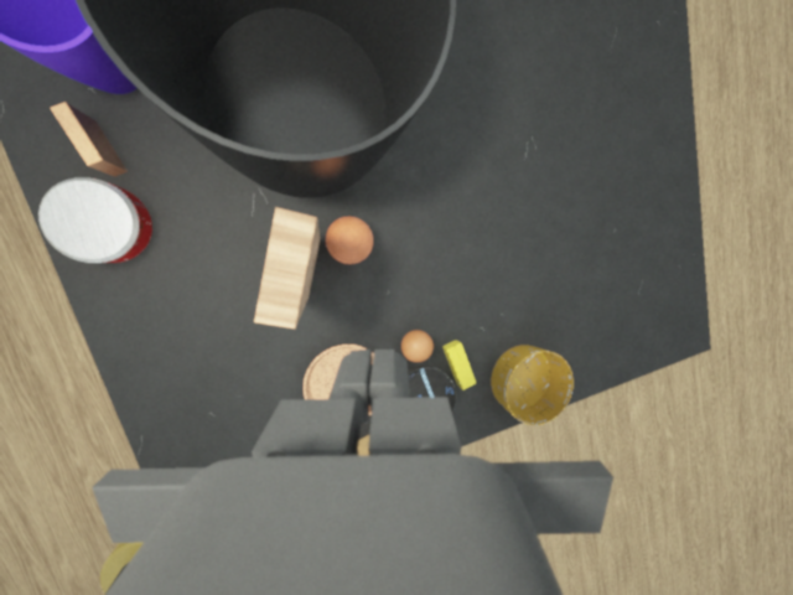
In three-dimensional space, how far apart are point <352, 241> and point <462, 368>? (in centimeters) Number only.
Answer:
23.9
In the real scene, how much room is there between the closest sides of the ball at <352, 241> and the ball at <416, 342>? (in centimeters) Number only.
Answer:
11.6
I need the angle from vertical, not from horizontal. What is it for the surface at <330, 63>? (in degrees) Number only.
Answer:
90
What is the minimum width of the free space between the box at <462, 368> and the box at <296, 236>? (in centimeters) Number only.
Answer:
20.2
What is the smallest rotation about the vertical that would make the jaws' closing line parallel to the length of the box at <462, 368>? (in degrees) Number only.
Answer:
69
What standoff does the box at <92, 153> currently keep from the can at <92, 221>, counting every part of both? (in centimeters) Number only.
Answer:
1.0
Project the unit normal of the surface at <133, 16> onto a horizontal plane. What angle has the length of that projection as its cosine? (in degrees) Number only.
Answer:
2
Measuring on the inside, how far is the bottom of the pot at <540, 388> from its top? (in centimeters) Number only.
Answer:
4.3
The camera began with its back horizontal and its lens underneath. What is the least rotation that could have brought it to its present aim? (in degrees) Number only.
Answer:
15
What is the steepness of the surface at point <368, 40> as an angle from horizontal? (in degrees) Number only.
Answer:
84
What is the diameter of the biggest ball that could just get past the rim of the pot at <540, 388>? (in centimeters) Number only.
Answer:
10.8
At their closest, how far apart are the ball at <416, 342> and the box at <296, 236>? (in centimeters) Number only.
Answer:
13.6
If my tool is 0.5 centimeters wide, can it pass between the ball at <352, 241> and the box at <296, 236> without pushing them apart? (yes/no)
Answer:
Yes.
